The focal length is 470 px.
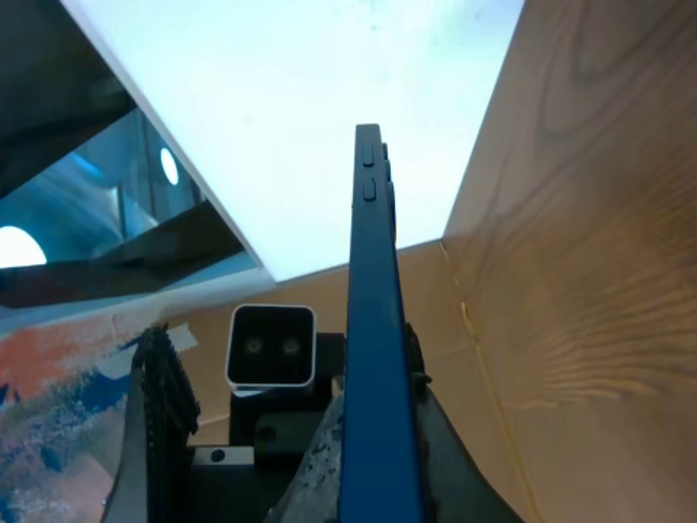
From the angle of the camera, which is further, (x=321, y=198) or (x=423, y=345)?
(x=423, y=345)

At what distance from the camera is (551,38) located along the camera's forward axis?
383 mm

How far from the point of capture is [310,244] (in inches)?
33.00

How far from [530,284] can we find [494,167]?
0.151 m

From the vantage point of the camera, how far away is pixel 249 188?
61.7cm

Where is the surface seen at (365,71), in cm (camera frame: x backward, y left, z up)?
(-44.3, -1.6, 17.9)

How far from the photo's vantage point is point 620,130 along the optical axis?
0.330m

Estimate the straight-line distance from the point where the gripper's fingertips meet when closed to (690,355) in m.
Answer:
0.329

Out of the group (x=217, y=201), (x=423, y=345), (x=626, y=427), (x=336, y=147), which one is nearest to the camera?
(x=626, y=427)

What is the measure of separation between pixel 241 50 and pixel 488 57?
0.242 m

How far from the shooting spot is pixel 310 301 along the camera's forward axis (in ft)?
3.121

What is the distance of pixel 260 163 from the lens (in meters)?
0.570

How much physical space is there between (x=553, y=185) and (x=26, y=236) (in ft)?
2.645

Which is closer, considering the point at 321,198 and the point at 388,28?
the point at 388,28

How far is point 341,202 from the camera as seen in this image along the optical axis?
27.66 inches

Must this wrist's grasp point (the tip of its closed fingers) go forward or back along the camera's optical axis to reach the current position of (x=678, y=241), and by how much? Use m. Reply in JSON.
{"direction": "forward", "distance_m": 0.207}

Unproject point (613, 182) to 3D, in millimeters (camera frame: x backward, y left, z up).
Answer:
(-354, -206, 62)

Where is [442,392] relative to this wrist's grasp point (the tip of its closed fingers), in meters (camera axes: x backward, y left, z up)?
(-0.786, -0.173, -0.213)

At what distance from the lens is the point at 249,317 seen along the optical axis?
23.6cm

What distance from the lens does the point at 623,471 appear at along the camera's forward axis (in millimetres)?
459

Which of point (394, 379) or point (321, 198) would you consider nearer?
point (394, 379)

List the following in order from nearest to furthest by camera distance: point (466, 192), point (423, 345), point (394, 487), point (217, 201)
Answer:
point (394, 487) < point (217, 201) < point (466, 192) < point (423, 345)

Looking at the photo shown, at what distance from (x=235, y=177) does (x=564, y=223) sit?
382mm

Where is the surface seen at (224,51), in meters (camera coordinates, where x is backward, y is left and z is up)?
(-0.396, 0.103, 0.175)

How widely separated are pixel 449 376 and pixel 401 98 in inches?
22.43

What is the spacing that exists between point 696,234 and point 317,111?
0.353 m

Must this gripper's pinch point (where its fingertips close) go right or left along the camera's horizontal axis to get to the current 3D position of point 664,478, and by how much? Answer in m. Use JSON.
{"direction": "right", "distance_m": 0.268}
